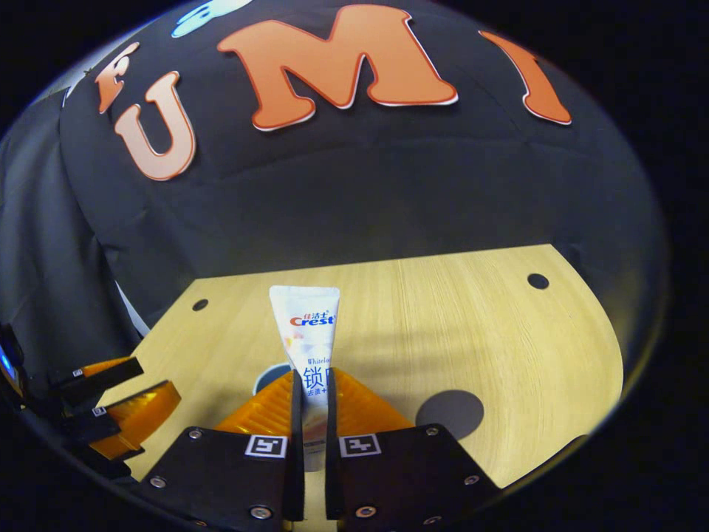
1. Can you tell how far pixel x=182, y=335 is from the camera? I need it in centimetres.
Maybe 45 centimeters.
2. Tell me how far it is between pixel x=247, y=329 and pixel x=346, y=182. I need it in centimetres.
About 39 centimeters apart.
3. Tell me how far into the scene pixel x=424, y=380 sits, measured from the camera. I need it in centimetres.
The camera is 31 centimeters from pixel x=424, y=380.
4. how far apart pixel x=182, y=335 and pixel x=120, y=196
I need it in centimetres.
approx 49 centimeters
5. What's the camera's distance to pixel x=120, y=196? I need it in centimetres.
Estimated at 39 centimeters.
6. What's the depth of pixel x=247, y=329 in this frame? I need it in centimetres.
Looks like 45 centimeters.
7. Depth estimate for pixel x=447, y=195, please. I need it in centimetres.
38 centimeters or so.
